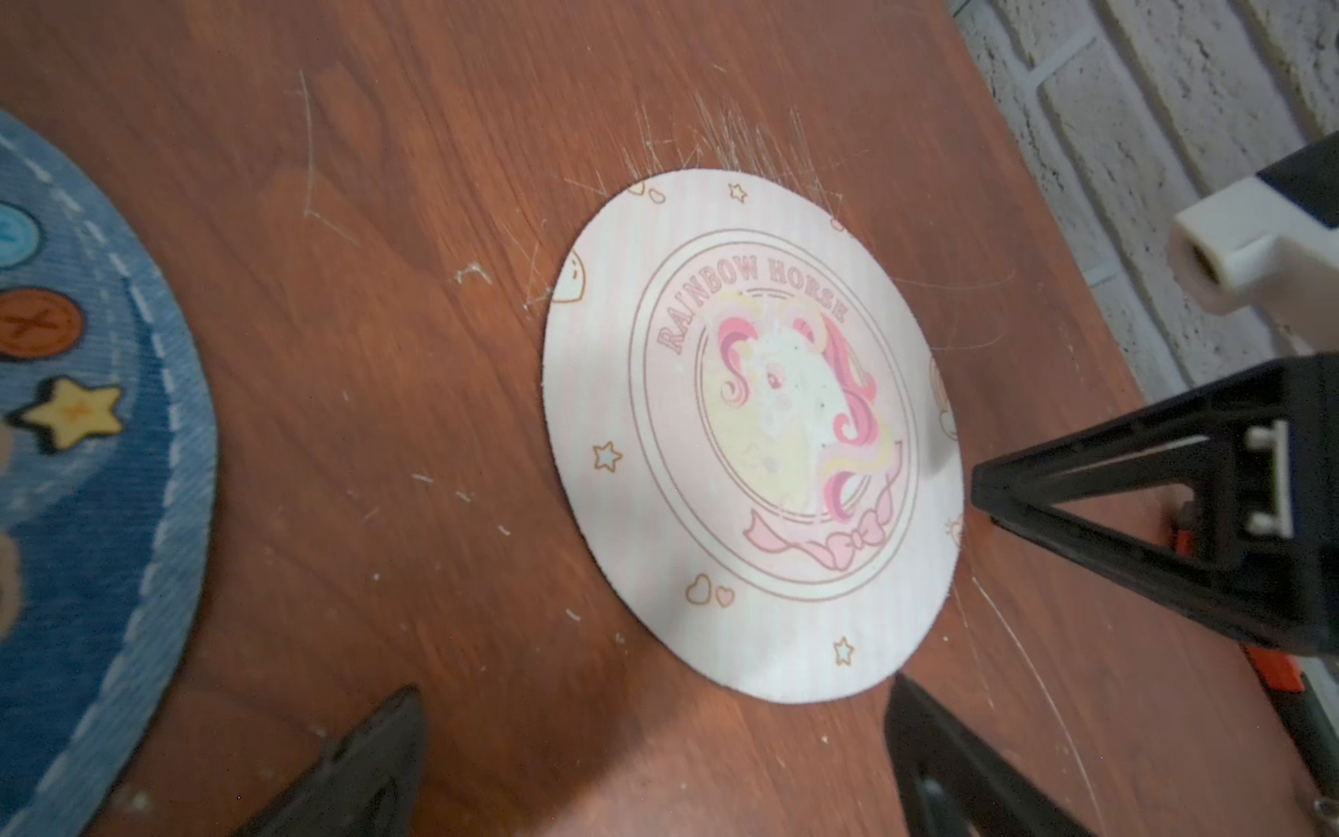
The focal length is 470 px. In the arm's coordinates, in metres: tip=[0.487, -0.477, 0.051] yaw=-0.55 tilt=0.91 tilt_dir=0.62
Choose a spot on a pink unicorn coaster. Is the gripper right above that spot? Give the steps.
Pink unicorn coaster: pixel (746, 402)
Going straight down, the gripper lands at: (613, 677)
Offset right in the image ≈ 0.045 m
Offset up in the image ≈ 0.077 m
Image right, in the arm's axes = (cos(yaw), sin(yaw)) = (cos(-0.55), sin(-0.55)) = (0.853, -0.523)
Image up, in the arm's axes = (-sin(yaw), cos(yaw)) = (0.523, 0.853)
Move = offset right × image right + offset up × image up = 0.045 × (0.853, -0.523) + 0.077 × (0.523, 0.853) = (0.079, 0.042) m
Target = tip + move = (0.487, -0.477) + (0.079, 0.042) = (0.566, -0.435) m
Distance to move = √(0.079² + 0.042²) = 0.089 m
Lined up (within 0.02 m)? 0.089 ≥ 0.02, so no
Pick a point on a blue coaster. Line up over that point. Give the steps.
Blue coaster: pixel (109, 440)
Going straight down, the gripper lands at: (613, 677)
Offset right in the image ≈ -0.103 m
Offset up in the image ≈ 0.044 m
Image right, in the arm's axes = (cos(yaw), sin(yaw)) = (cos(-0.55), sin(-0.55)) = (0.853, -0.523)
Image up, in the arm's axes = (-sin(yaw), cos(yaw)) = (0.523, 0.853)
Move = offset right × image right + offset up × image up = -0.103 × (0.853, -0.523) + 0.044 × (0.523, 0.853) = (-0.065, 0.091) m
Target = tip + move = (0.487, -0.477) + (-0.065, 0.091) = (0.422, -0.386) m
Distance to move = √((-0.065)² + 0.091²) = 0.112 m
Lined up to begin with (within 0.02 m)? 0.112 ≥ 0.02, so no
